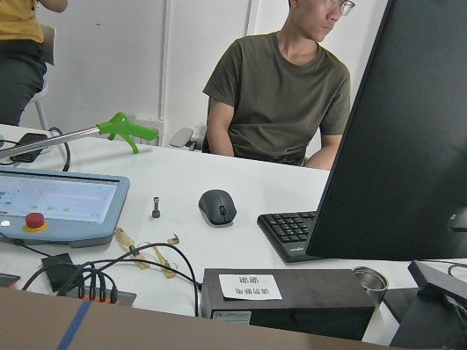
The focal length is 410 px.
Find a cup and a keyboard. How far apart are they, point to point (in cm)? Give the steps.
Cup: pixel (375, 284), depth: about 64.2 cm
Keyboard: pixel (288, 229), depth: about 78.6 cm
Offset in the image plane: about 13.5 cm
Depth offset = 78.6 - 64.2 = 14.4 cm
Distance = sqrt(offset in the image plane^2 + depth offset^2) = sqrt(13.5^2 + 14.4^2) = 19.7 cm
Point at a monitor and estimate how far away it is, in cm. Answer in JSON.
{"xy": [409, 189], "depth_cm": 47.4}
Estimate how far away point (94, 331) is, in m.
0.42
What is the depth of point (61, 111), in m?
2.38
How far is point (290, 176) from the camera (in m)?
1.03
